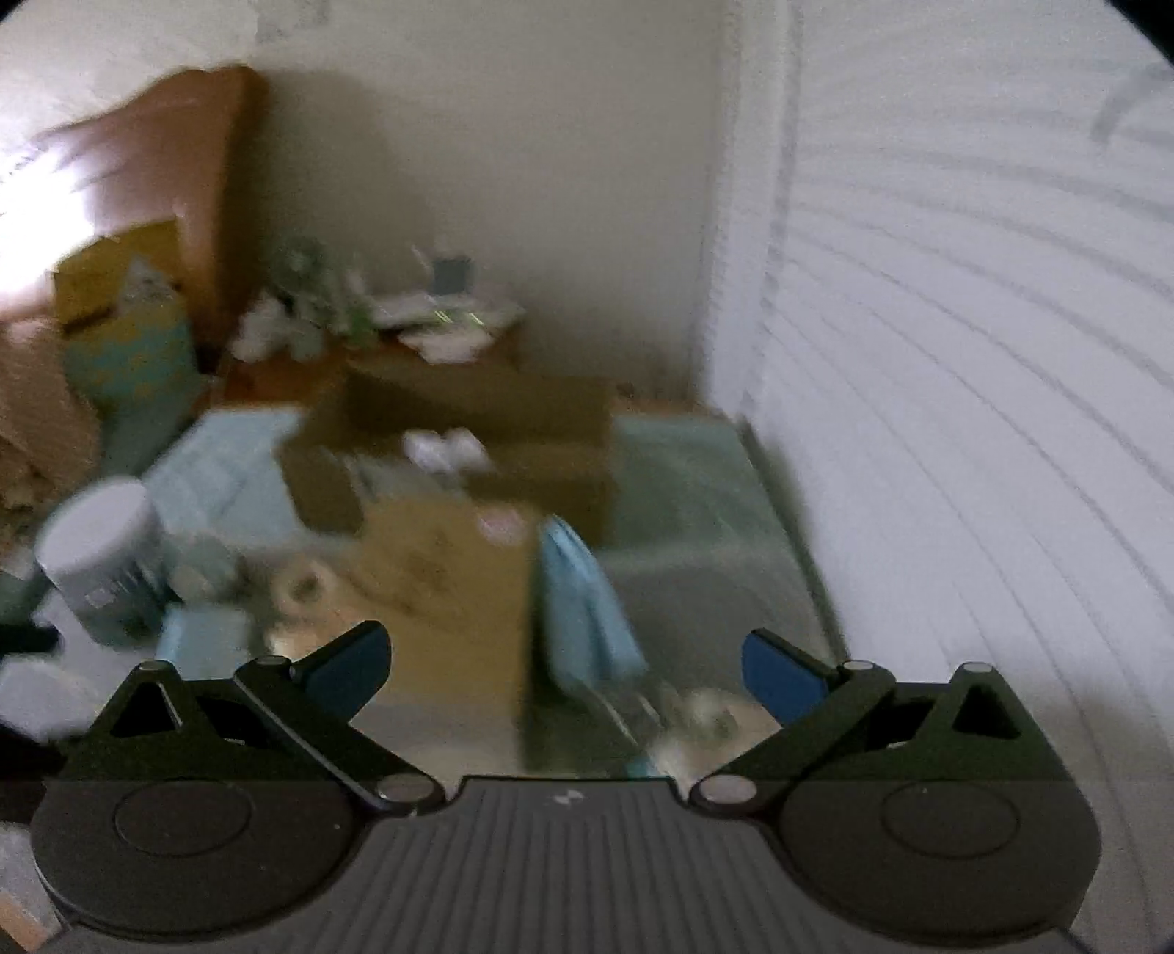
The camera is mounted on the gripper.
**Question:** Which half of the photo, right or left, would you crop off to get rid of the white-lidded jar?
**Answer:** left

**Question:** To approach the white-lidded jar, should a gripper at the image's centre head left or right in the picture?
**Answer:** left

